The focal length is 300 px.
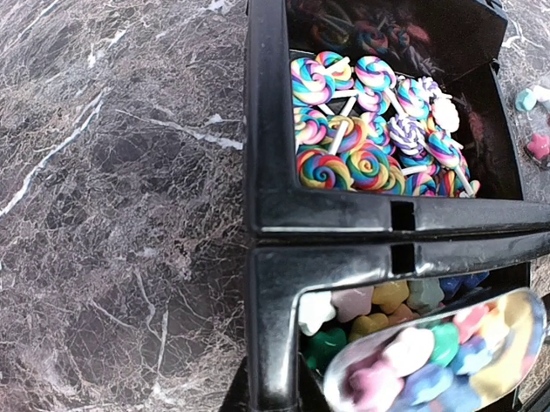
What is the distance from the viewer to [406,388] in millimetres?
105

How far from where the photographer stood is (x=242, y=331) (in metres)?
0.179

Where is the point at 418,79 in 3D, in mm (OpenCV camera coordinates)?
(94, -82, 168)

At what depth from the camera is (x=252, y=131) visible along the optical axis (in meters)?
0.060

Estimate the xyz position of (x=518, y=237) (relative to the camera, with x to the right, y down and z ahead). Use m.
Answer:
(0.082, 0.010, 0.077)

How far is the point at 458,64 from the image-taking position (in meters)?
0.154

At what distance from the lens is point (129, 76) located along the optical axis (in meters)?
0.196

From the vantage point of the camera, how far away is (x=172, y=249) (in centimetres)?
18.3

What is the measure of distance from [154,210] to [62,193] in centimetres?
8.0

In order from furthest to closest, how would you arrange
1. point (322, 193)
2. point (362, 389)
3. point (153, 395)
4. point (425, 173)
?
point (153, 395) > point (425, 173) > point (362, 389) > point (322, 193)

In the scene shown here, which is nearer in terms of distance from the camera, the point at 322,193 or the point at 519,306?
the point at 322,193

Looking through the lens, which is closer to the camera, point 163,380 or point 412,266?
point 412,266

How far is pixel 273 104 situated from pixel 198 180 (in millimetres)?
137

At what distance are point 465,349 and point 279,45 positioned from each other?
153 millimetres

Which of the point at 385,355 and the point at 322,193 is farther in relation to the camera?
the point at 385,355

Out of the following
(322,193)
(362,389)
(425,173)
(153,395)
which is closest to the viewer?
(322,193)

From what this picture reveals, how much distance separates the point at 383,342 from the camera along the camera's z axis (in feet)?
0.370

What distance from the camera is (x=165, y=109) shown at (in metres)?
0.194

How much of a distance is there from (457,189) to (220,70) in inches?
6.88

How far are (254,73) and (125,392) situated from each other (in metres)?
0.221

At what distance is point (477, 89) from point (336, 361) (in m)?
0.182

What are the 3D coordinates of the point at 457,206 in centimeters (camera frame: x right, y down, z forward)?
(4.8, 0.0, 6.9)

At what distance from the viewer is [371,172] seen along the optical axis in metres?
0.135
